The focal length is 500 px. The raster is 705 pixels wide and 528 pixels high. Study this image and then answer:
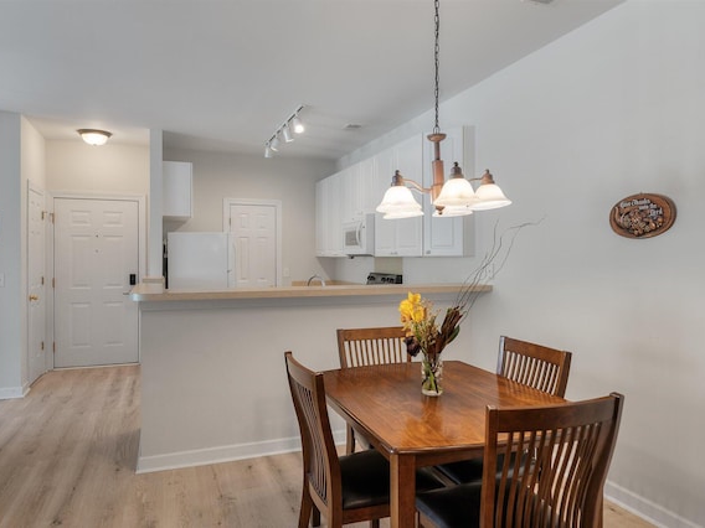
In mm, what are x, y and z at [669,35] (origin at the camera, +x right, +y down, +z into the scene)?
(1481, -1069, 2295)

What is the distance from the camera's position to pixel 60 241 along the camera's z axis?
5586mm

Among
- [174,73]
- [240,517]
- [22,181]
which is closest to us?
[240,517]

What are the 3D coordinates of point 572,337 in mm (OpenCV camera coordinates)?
(1268, 425, 2837)

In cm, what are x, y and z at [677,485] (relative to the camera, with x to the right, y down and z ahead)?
(150, 102, 227)

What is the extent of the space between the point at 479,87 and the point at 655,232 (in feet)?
5.98

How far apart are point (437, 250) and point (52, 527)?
2.87 m

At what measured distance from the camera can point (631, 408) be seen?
2.50 m

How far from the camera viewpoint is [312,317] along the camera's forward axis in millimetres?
3284

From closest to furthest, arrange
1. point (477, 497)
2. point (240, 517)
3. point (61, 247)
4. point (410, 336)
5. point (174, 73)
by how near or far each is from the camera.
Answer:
point (477, 497) → point (410, 336) → point (240, 517) → point (174, 73) → point (61, 247)

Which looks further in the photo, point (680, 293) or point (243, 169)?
point (243, 169)

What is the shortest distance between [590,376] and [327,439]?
69.5 inches

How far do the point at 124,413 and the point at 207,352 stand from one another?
1.54 metres

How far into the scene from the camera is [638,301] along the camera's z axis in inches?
96.4

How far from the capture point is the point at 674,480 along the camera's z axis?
229cm

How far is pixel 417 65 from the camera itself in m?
3.31

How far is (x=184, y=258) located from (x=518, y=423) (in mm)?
4543

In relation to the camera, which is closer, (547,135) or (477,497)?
(477,497)

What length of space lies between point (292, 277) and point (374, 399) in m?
4.61

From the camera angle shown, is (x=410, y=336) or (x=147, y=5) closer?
(x=410, y=336)

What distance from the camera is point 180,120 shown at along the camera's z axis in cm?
461

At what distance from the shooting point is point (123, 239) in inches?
229

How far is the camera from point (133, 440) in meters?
3.47
